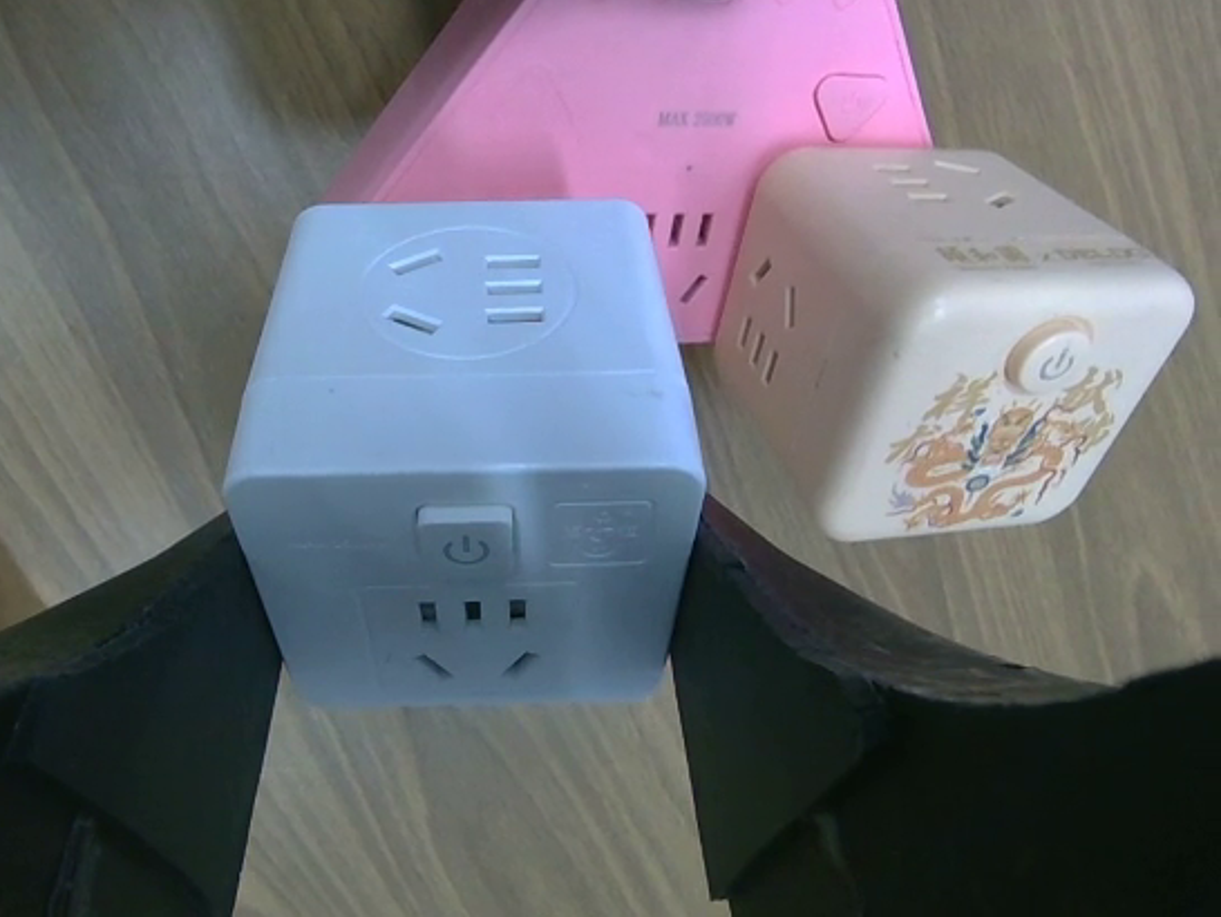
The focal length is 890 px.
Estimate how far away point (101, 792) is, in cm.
7.7
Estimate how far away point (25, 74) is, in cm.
18.9
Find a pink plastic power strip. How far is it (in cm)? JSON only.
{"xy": [566, 83], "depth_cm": 16.1}
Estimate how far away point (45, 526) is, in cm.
20.3
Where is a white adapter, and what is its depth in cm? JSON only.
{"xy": [468, 468], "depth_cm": 10.4}
